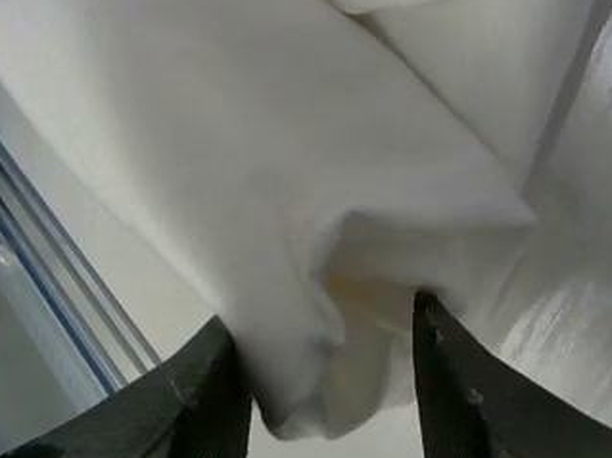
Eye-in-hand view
> How far is the point at column 194, row 213 to the t-shirt at column 171, row 69? Give it in metres. Use a full sentence.
The segment joining the point at column 194, row 213 and the t-shirt at column 171, row 69 has a length of 0.029 m.
> What is the distance between the camera and the t-shirt at column 171, row 69? Give it in metres. Use a full sentence.
The z-distance from the camera to the t-shirt at column 171, row 69 is 0.139 m.
> Tell me the distance between the point at column 139, row 194 and the point at column 265, row 240. Give it in metres. Use a full sentence.
The segment joining the point at column 139, row 194 and the point at column 265, row 240 has a length of 0.026 m.
> Estimate the camera's range to the point at column 363, row 232. Give it in metres. Use a full sentence.
Seen from the camera, the point at column 363, row 232 lies at a depth of 0.132 m.
> How far is the point at column 187, row 37 from where the picture was taken? Give it in metres. Use a full sentence.
Measured from the camera, the point at column 187, row 37 is 0.141 m away.
> The point at column 597, row 305 further away than the point at column 160, row 305?
No.
